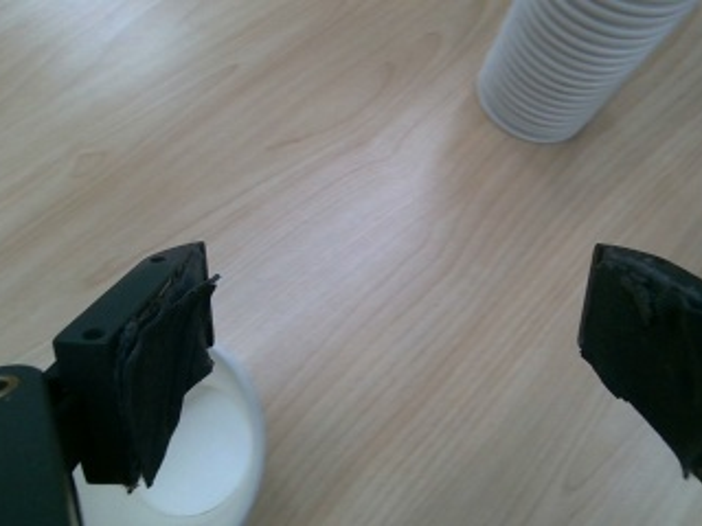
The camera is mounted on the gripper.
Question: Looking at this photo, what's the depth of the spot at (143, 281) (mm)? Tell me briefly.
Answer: Maybe 77 mm.

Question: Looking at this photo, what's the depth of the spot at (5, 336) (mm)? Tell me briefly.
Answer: Maybe 214 mm.

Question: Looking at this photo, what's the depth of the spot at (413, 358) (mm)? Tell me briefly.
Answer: Maybe 230 mm.

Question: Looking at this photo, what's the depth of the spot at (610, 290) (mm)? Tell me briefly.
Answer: Maybe 88 mm.

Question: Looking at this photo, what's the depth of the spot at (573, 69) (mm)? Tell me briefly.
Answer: Maybe 232 mm.

